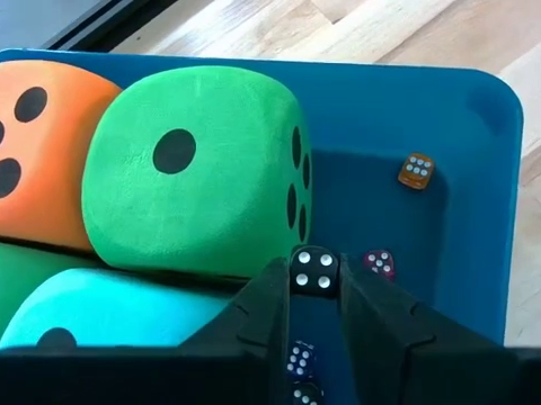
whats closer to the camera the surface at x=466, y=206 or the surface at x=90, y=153 The surface at x=90, y=153.
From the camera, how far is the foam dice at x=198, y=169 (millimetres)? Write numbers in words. One hundred twenty-eight millimetres.
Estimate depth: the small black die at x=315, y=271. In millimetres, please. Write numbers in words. Ninety-nine millimetres.
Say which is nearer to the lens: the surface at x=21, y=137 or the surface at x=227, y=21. The surface at x=21, y=137.
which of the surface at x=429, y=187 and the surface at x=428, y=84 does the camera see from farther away The surface at x=429, y=187.
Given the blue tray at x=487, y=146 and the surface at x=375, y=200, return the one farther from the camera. The surface at x=375, y=200.
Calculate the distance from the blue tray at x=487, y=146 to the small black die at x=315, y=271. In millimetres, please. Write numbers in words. Ninety-eight millimetres.
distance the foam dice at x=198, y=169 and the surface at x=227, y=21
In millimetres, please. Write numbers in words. One hundred sixty-four millimetres.
